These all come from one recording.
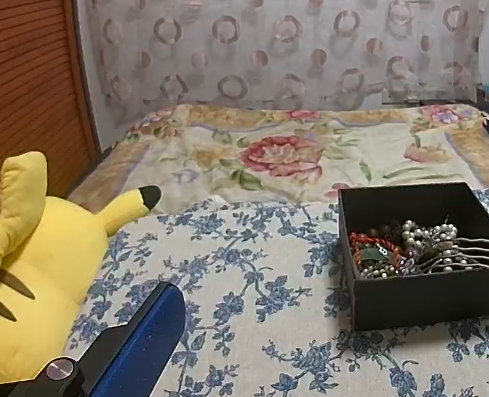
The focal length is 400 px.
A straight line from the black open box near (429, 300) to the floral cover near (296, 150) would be 101 centimeters long.
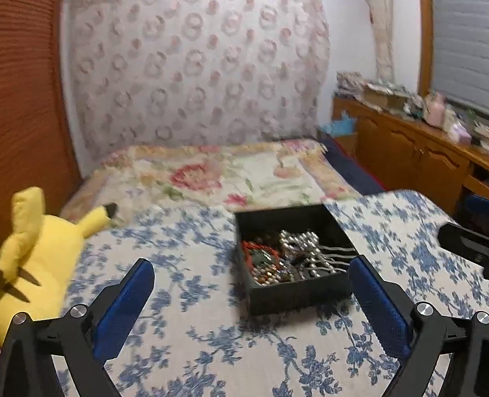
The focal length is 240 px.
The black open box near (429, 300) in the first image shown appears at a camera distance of 27 centimeters.
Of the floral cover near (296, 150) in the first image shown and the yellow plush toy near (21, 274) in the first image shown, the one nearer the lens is the yellow plush toy.
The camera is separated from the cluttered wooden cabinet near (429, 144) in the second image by 114 centimeters.
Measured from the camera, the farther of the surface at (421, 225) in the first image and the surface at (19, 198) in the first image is the surface at (19, 198) in the first image.
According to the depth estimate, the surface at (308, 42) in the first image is 201 centimeters from the camera.
